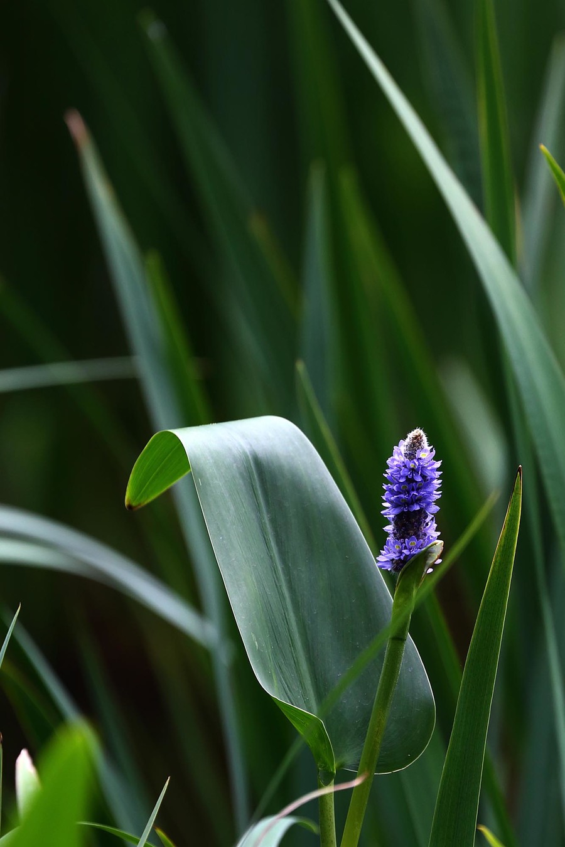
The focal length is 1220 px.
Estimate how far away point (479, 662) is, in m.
0.385
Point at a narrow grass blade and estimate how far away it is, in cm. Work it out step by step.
Pixel: (164, 413)
Endpoints: (72, 113), (245, 819)
Span in the image = sqrt((245 - 72)^2 + (819 - 113)^2) = 727 px
True span: about 45.0 cm
Distance from the camera = focal length * true span / span in the image = 1220 * 45.0 / 727 = 75.5 cm
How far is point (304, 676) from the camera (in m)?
0.394
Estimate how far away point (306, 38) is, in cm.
86.9
